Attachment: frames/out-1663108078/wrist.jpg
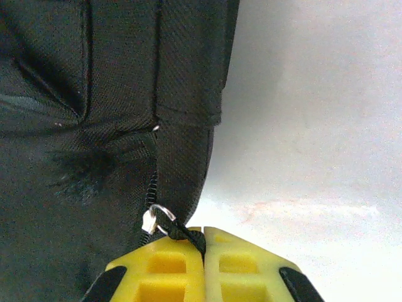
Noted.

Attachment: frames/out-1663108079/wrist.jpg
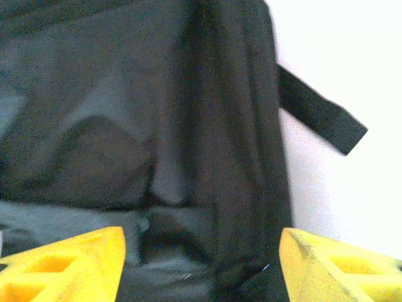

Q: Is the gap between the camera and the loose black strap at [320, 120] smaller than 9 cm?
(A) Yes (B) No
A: (B) No
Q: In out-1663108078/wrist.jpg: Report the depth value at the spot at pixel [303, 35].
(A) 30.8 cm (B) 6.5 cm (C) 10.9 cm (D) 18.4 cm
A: (C) 10.9 cm
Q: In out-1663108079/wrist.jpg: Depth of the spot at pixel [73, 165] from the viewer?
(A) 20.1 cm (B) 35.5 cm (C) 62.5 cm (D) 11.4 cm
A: (A) 20.1 cm
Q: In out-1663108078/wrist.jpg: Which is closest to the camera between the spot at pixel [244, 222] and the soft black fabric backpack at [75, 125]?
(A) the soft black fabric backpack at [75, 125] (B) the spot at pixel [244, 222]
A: (A) the soft black fabric backpack at [75, 125]
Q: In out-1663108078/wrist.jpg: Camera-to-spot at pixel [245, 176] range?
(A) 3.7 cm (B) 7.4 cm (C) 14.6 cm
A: (C) 14.6 cm
